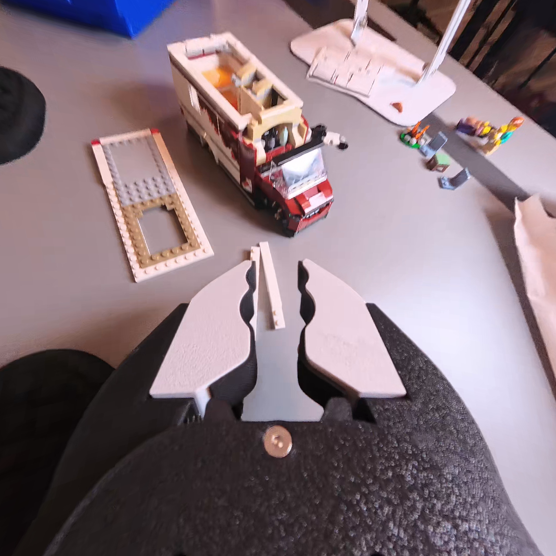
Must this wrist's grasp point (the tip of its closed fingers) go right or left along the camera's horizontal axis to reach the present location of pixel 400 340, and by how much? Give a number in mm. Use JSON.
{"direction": "right", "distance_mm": 42}

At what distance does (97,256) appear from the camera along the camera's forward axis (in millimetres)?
191

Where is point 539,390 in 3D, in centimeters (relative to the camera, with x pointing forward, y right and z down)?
(19.3, 21.6, 9.3)

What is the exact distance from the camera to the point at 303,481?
0.144 ft

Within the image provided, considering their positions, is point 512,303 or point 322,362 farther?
point 512,303

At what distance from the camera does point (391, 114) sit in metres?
0.310

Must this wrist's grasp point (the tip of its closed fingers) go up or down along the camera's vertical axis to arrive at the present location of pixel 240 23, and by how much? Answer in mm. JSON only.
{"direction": "up", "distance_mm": 383}

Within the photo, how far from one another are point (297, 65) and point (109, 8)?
0.232m

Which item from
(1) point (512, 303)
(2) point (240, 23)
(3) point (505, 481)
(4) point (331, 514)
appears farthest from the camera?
(2) point (240, 23)

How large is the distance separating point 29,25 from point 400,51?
0.518 m

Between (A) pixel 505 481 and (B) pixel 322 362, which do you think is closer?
(B) pixel 322 362

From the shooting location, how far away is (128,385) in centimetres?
6.4

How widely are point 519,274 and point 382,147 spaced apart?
202mm

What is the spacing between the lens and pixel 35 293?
174mm

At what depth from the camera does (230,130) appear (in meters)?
0.182

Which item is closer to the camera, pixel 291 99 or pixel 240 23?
pixel 291 99

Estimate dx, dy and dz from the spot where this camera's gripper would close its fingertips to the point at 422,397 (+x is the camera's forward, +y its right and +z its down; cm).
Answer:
(-8.3, 3.8, 4.0)

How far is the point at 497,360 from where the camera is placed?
19.9 centimetres

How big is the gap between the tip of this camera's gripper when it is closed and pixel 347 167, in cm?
18.9

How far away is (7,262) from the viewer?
18.0cm

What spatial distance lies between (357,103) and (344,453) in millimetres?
395

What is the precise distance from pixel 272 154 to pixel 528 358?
0.285 meters

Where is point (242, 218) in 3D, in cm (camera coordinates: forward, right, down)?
(22.3, -3.4, -5.7)

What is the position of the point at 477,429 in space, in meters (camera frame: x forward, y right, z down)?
(0.056, 0.048, 0.036)

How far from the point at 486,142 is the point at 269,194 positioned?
0.333 metres

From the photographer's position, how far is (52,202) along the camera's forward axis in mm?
205

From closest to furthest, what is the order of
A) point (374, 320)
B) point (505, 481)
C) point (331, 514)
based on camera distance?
point (331, 514) < point (374, 320) < point (505, 481)
